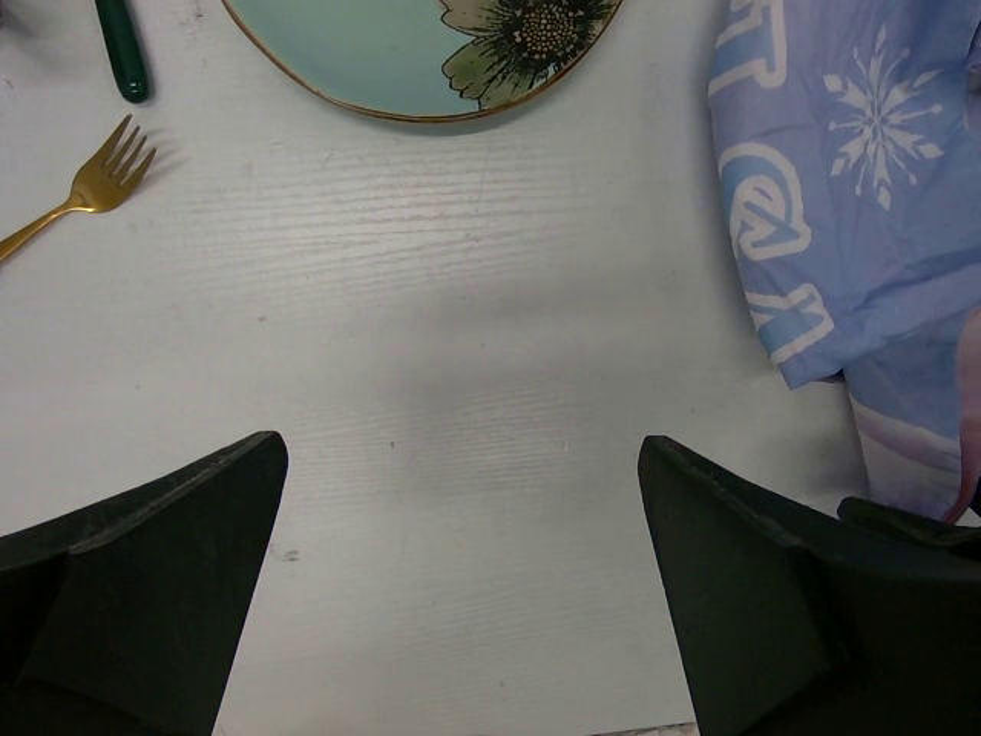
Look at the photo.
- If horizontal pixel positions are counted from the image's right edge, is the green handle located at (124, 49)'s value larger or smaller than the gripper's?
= larger
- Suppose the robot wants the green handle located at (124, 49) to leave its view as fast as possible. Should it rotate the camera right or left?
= right
